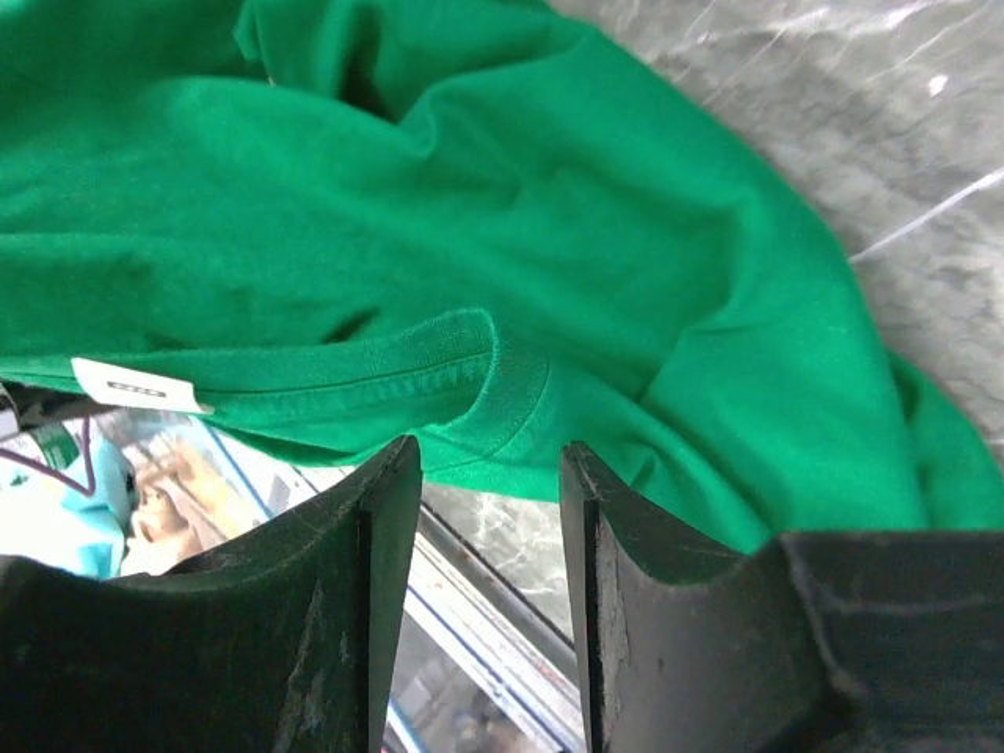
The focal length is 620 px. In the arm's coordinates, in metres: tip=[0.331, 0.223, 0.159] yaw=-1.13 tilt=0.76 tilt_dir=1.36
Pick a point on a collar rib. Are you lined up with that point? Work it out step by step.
Collar rib: pixel (502, 385)
Where the gripper would land if lowered vertically: (667, 328)
Offset right in the image ≈ -0.019 m
Offset up in the image ≈ 0.000 m
Image right, in the arm's axes = (cos(yaw), sin(yaw)) = (cos(-1.13), sin(-1.13)) = (0.427, -0.904)
Image up, in the arm's axes = (-sin(yaw), cos(yaw)) = (0.904, 0.427)
Move = offset right · image right + offset up · image up = -0.019 · (0.427, -0.904) + 0.000 · (0.904, 0.427) = (-0.008, 0.017) m
New position = tip + move = (0.331, 0.223) + (-0.008, 0.017) = (0.323, 0.240) m
Distance to move = √((-0.008)² + 0.017²) = 0.019 m
Lined up (within 0.02 m)? 0.019 < 0.02, so yes
